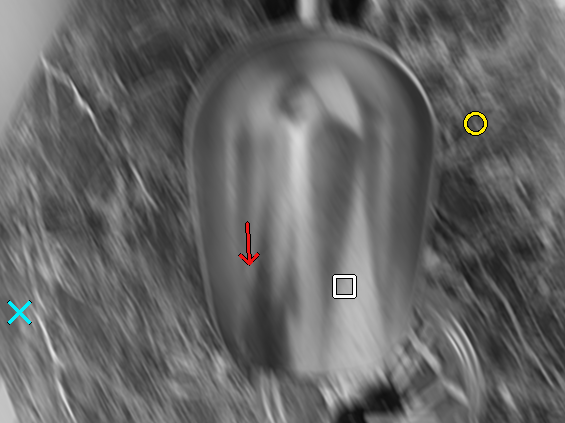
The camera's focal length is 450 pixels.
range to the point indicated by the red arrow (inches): 4.9
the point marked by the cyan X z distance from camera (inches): 16.3
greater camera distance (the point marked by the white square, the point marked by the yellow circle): point marked by the yellow circle
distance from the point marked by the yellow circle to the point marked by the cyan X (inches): 17.8
